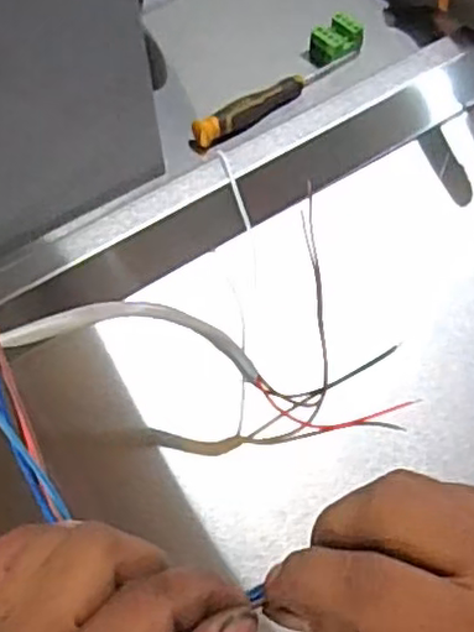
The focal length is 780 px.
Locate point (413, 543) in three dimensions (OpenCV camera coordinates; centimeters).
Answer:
(5.4, 7.0, 23.2)

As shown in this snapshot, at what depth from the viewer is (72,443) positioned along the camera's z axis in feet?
1.702

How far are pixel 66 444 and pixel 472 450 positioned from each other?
263 mm

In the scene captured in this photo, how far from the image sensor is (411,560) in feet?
0.761

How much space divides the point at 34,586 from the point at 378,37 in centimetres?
44.0

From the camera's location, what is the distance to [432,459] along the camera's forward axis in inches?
18.30

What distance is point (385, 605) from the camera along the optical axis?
0.220 meters

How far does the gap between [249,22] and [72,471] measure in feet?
2.096

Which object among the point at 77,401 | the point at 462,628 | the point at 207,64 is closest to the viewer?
the point at 462,628

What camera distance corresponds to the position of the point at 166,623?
22.9cm

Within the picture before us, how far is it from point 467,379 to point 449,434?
37 mm

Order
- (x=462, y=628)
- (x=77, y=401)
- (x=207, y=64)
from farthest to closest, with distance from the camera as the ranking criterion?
(x=207, y=64)
(x=77, y=401)
(x=462, y=628)

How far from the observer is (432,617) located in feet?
0.714

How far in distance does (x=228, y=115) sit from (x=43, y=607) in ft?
1.049

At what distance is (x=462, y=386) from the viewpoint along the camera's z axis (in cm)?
47.9

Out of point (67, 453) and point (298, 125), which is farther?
point (67, 453)

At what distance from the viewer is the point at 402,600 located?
22.0cm

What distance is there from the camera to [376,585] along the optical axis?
22.3 centimetres

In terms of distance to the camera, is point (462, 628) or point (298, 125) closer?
point (462, 628)

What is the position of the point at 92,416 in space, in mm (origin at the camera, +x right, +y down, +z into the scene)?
(-96, 67, 519)

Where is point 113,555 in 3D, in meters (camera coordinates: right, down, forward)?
(-0.039, 0.075, 0.240)

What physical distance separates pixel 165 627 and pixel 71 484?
11.87 inches
